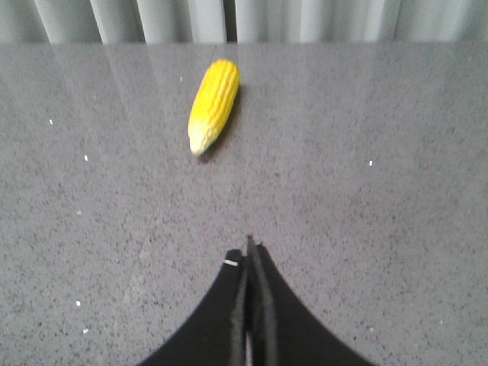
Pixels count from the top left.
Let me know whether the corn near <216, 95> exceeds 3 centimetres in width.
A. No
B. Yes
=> B
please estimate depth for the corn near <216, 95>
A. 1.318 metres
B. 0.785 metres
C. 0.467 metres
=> C
